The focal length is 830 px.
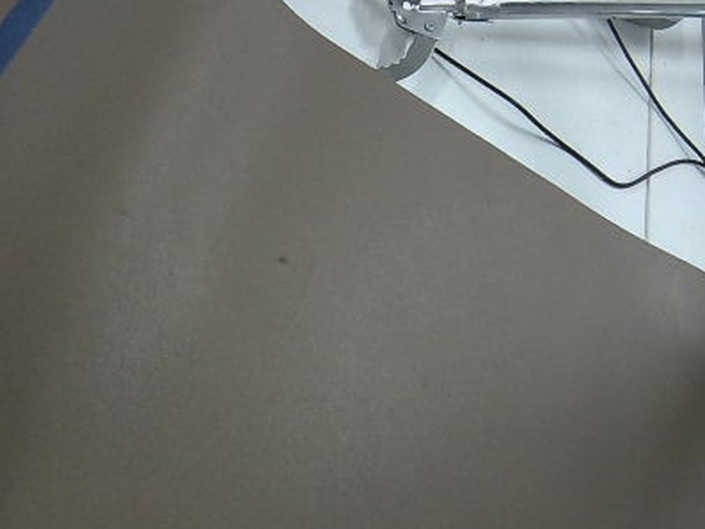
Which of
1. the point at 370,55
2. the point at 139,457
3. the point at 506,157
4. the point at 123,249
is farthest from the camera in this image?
the point at 370,55

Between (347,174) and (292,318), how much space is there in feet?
0.241

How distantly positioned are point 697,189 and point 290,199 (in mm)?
474

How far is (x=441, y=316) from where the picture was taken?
0.332 m

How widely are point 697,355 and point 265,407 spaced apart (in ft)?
0.772

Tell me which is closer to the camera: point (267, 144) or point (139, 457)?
point (139, 457)

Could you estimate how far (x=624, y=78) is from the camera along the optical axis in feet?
2.283

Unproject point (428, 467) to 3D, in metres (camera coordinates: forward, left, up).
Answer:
(0.299, -0.027, -0.073)

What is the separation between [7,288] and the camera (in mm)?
245

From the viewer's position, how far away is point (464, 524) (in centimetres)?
29.6

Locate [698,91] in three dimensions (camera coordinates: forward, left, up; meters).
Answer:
(0.754, -0.309, 0.155)

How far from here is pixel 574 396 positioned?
1.155ft

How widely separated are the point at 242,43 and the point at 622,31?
492 millimetres

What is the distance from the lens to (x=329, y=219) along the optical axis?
0.323 metres

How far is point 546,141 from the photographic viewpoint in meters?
0.603

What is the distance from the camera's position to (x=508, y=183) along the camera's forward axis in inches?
15.29

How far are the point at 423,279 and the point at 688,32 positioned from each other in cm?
58.4

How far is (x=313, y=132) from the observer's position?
0.338 metres

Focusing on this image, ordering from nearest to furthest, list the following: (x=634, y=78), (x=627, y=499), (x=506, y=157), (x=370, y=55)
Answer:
(x=627, y=499) < (x=506, y=157) < (x=370, y=55) < (x=634, y=78)

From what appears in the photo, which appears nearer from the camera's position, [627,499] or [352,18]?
[627,499]

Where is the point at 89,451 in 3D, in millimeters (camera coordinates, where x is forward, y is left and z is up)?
(238, 77, -55)

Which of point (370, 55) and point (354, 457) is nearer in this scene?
point (354, 457)

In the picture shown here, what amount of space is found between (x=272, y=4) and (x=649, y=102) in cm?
44.4
